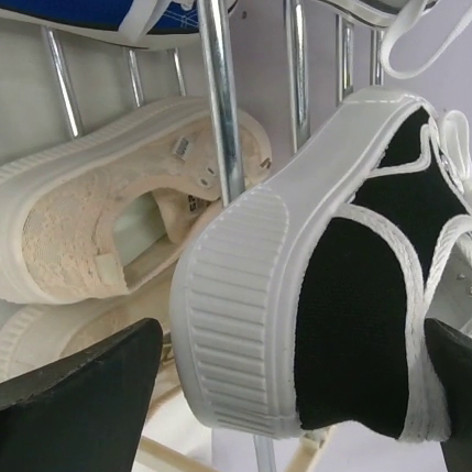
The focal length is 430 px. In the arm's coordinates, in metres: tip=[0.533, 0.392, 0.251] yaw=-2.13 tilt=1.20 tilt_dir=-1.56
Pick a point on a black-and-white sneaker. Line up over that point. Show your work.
Black-and-white sneaker: at (305, 292)
Going straight down, the gripper lands at: (6, 262)
Error right in the picture: about -0.019 m, ignoring height (the point only appears right of the landing spot because of the viewpoint)
Error up in the picture: about 0.022 m, ignoring height (the point only appears below the landing spot because of the viewpoint)
Picture right, in the arm's axes = (cos(yaw), sin(yaw)) = (cos(-2.13), sin(-2.13)) = (-0.531, -0.848)
Picture up, in the arm's axes = (-sin(yaw), cos(yaw)) = (0.848, -0.531)
Move = error right * picture right + error up * picture up = -0.019 * (-0.531, -0.848) + 0.022 * (0.848, -0.531) = (0.029, 0.004) m
New position = tip + move = (0.533, 0.392) + (0.029, 0.004) = (0.562, 0.396) m
Length of the move = sqrt(0.029^2 + 0.004^2) = 0.029 m
Already lined up (within 0.02 m)? 0.029 >= 0.02, so no
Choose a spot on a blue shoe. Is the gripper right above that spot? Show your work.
Blue shoe: at (153, 24)
Going straight down, the gripper lands at: (6, 262)
Error right in the picture: about 0.110 m
Error up in the picture: about 0.120 m
Picture right, in the arm's axes = (cos(yaw), sin(yaw)) = (cos(-2.13), sin(-2.13)) = (-0.531, -0.848)
Picture up, in the arm's axes = (-sin(yaw), cos(yaw)) = (0.848, -0.531)
Move = error right * picture right + error up * picture up = 0.110 * (-0.531, -0.848) + 0.120 * (0.848, -0.531) = (0.043, -0.157) m
New position = tip + move = (0.533, 0.392) + (0.043, -0.157) = (0.576, 0.235) m
Length of the move = sqrt(0.043^2 + (-0.157)^2) = 0.163 m
Lined up (within 0.02 m)? 0.163 >= 0.02, so no
